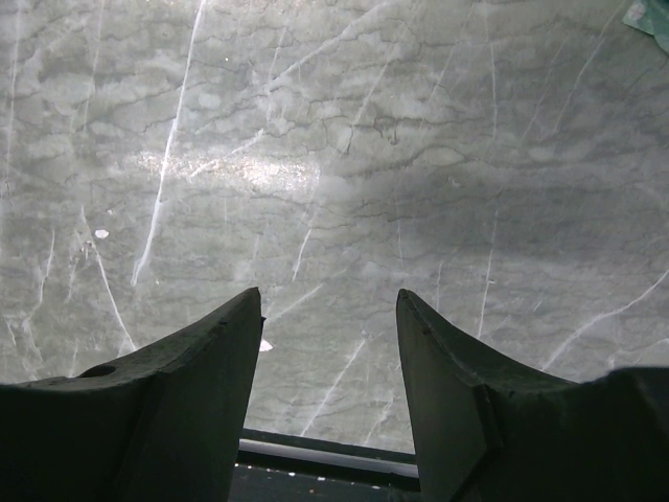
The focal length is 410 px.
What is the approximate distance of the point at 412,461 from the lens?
0.263 meters

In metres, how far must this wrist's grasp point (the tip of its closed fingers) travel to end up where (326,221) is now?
0.056

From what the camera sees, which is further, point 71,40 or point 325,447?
point 325,447

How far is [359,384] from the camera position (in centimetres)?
23.9

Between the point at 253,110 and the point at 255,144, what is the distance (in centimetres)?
1.5

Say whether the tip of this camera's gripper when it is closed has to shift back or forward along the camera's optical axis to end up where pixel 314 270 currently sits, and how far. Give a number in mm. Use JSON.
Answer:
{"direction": "forward", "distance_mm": 60}

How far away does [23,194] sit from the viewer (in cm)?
21.4

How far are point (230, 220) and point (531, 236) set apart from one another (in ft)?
0.466

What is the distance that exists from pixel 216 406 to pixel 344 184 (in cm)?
11.6

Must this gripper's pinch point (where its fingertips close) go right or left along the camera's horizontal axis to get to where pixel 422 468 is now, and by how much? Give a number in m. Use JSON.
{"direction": "right", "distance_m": 0.025}

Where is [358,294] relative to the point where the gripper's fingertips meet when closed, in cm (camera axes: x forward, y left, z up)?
(6.2, -1.3, -0.5)

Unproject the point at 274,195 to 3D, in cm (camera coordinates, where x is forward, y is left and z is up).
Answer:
(19.3, 3.2, 2.5)

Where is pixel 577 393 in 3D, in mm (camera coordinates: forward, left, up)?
(40, -23, -14)

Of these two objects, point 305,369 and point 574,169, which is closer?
point 574,169

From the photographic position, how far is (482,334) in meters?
0.211

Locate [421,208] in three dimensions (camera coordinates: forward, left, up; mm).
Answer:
(186, -36, 18)

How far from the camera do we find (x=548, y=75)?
0.511 feet

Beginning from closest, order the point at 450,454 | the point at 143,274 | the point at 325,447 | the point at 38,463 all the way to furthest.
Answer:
the point at 38,463
the point at 450,454
the point at 143,274
the point at 325,447

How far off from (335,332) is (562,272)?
0.117 metres

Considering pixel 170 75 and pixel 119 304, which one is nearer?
pixel 170 75

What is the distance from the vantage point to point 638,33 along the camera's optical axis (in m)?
0.146

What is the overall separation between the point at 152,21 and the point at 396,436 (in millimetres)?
253

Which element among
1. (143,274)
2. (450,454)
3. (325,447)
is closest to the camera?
(450,454)

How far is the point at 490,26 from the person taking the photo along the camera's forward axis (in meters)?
0.151

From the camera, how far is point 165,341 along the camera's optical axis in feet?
0.309

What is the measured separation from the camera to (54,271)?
234 mm

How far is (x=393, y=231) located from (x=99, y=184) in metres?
0.148
